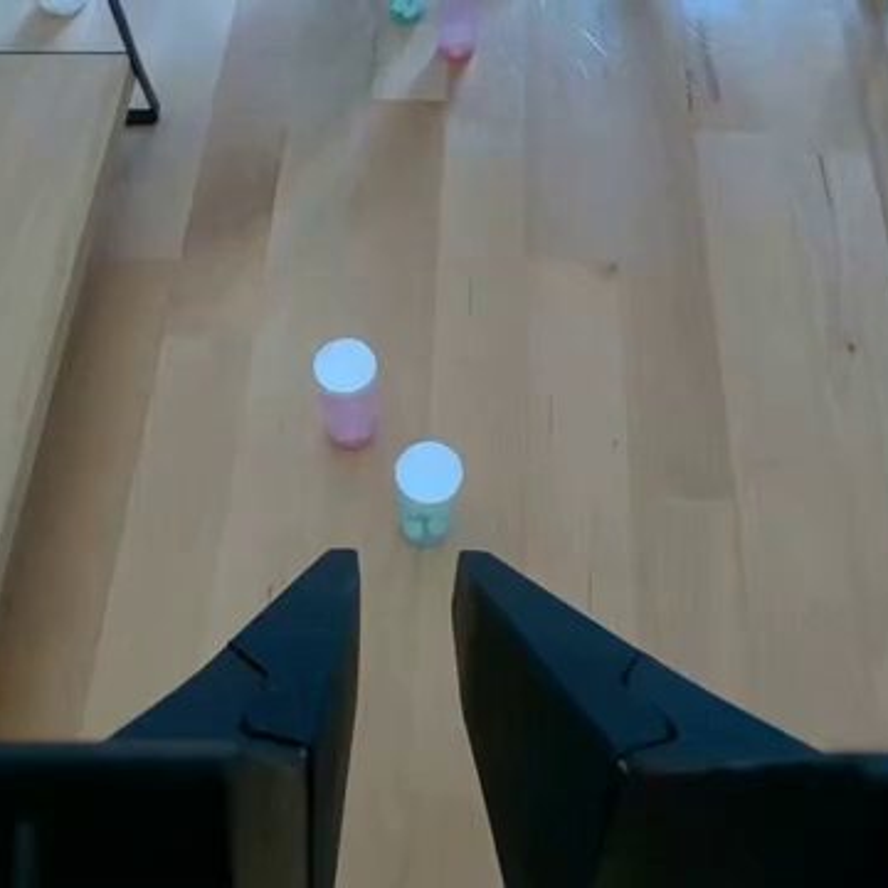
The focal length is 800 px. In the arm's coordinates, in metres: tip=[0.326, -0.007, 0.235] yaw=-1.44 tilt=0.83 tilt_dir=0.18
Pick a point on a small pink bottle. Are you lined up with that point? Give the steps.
Small pink bottle: pixel (344, 358)
Spot straight below the gripper: (395, 774)
Gap right in the picture ≈ -0.018 m
Gap up in the picture ≈ 0.157 m
Picture right, in the arm's axes = (cos(yaw), sin(yaw)) = (cos(-1.44), sin(-1.44)) = (0.130, -0.991)
Picture up, in the arm's axes = (-sin(yaw), cos(yaw)) = (0.991, 0.130)
Move = gap right · picture right + gap up · picture up = -0.018 · (0.130, -0.991) + 0.157 · (0.991, 0.130) = (0.153, 0.038) m
Goal = tip + move = (0.326, -0.007) + (0.153, 0.038) = (0.479, 0.031) m
Length of the move = √(0.153² + 0.038²) = 0.158 m
Lined up (within 0.02 m)? 0.158 ≥ 0.02, so no
